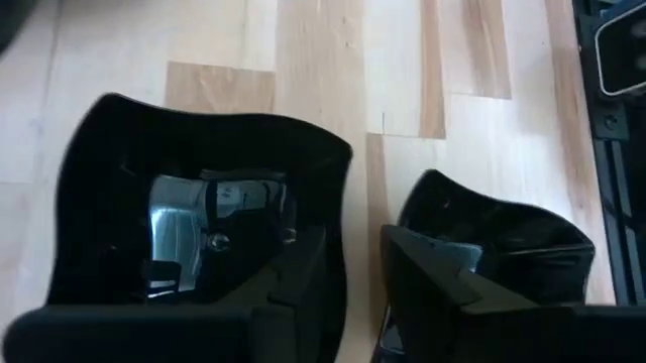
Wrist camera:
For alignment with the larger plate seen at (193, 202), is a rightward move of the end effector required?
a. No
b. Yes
a
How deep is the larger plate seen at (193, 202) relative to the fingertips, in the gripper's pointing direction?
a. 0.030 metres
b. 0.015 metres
b
